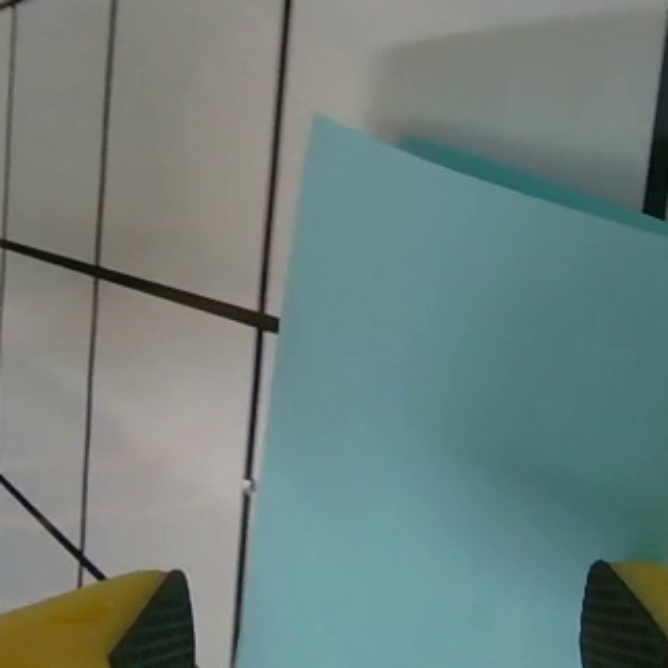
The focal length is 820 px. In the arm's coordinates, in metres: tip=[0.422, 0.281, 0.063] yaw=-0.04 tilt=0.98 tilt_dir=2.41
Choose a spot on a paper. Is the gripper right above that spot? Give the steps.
Paper: pixel (506, 348)
Going straight down, the gripper lands at: (593, 557)
Error right in the picture ≈ -0.012 m
Error up in the picture ≈ 0.032 m
Picture right, in the arm's axes = (cos(yaw), sin(yaw)) = (cos(-0.04), sin(-0.04)) = (0.999, -0.040)
Picture up, in the arm's axes = (-sin(yaw), cos(yaw)) = (0.040, 0.999)
Move = error right × picture right + error up × picture up = -0.012 × (0.999, -0.040) + 0.032 × (0.040, 0.999) = (-0.011, 0.032) m
Target = tip + move = (0.422, 0.281) + (-0.011, 0.032) = (0.411, 0.313) m
Length of the move = √((-0.011)² + 0.032²) = 0.034 m
Lined up (within 0.02 m)? 0.034 ≥ 0.02, so no
